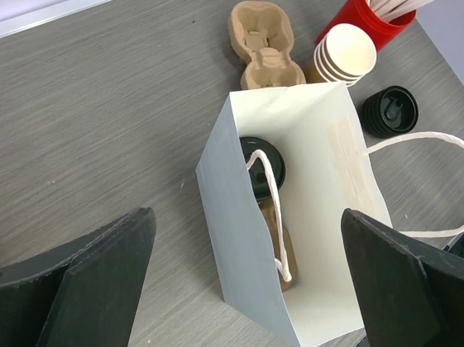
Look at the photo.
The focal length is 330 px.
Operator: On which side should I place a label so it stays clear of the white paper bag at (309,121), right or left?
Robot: left
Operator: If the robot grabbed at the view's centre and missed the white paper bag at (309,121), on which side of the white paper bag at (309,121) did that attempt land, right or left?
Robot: left
